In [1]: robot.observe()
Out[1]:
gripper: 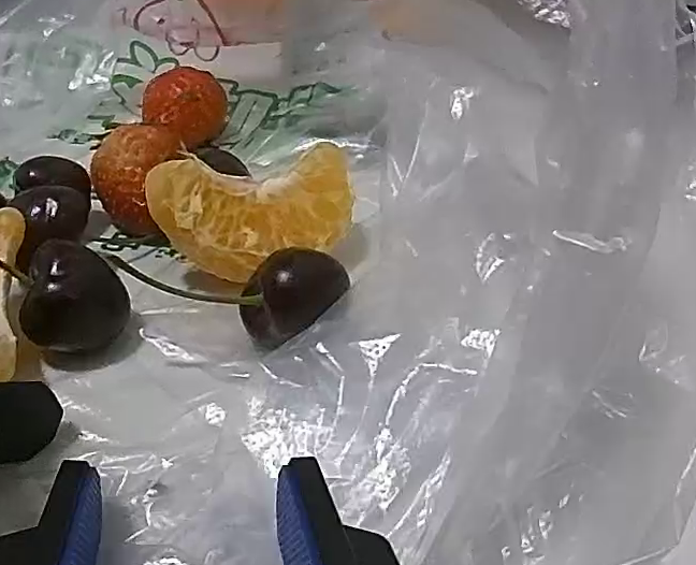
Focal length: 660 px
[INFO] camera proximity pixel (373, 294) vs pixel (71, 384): Pixel (71, 384)
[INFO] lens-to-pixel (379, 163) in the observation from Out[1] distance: 232 mm
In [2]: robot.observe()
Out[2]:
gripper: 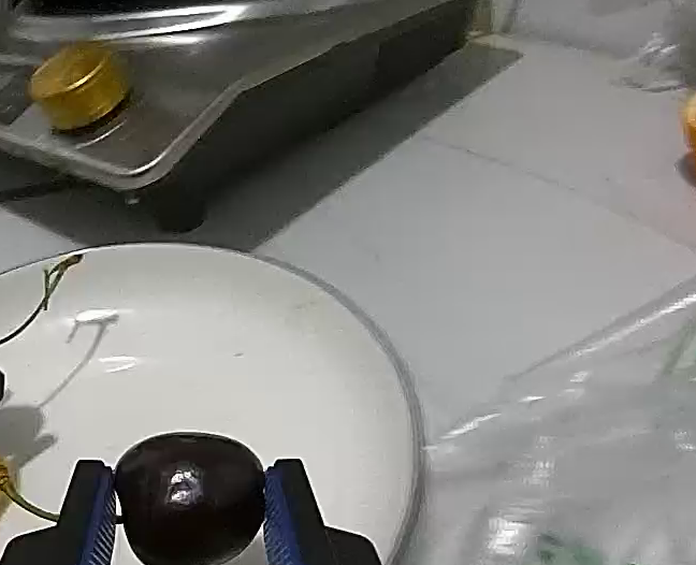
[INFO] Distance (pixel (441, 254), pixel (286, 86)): 100 mm
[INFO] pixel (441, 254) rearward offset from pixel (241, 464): 176 mm
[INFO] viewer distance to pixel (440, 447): 185 mm
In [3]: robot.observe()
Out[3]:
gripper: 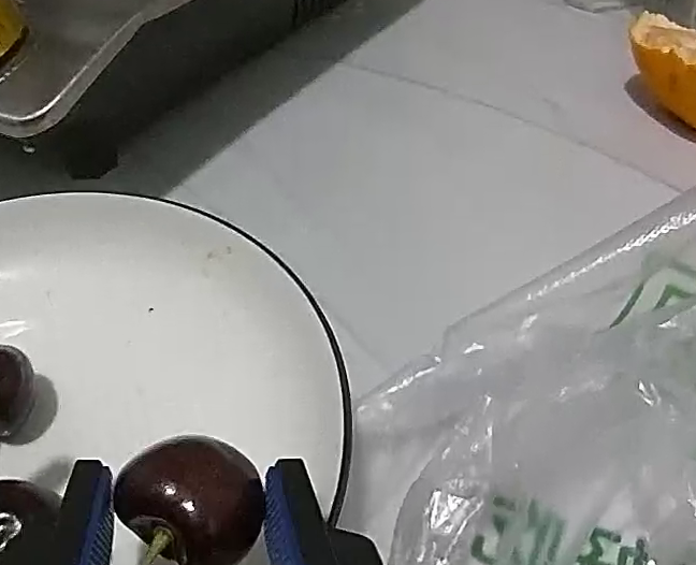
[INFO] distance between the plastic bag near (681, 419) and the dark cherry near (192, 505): 132 mm
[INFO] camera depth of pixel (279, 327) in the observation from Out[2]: 215 mm
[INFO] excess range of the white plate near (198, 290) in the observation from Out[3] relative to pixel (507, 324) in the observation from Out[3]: 27 mm
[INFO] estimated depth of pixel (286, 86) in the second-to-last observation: 286 mm
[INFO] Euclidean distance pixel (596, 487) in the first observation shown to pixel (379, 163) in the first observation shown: 136 mm
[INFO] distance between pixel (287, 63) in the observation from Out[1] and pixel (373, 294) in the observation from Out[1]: 128 mm
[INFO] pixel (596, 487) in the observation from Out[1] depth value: 135 mm
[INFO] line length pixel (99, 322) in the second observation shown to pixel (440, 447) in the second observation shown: 128 mm
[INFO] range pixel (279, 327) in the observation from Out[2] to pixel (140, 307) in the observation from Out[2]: 54 mm
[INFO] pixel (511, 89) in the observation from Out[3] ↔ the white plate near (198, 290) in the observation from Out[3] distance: 230 mm
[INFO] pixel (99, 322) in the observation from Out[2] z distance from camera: 226 mm
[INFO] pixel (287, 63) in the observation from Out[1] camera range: 257 mm
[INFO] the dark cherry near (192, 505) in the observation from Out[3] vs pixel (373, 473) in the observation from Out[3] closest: The dark cherry near (192, 505) in the observation from Out[3]
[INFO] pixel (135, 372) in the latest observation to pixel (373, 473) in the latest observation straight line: 76 mm
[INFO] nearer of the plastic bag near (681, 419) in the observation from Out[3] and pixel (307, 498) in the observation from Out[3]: Pixel (307, 498) in the observation from Out[3]
